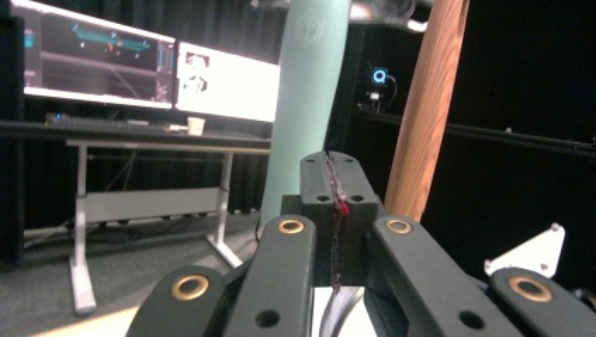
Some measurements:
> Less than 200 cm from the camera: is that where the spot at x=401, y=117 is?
yes
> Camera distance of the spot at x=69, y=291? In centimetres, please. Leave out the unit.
136.0
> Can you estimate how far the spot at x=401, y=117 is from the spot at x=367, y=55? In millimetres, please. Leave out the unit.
390
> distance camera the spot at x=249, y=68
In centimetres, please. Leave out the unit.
174.7
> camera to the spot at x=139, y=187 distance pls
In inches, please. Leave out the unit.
73.3
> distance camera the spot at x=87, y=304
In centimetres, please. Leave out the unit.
125.4
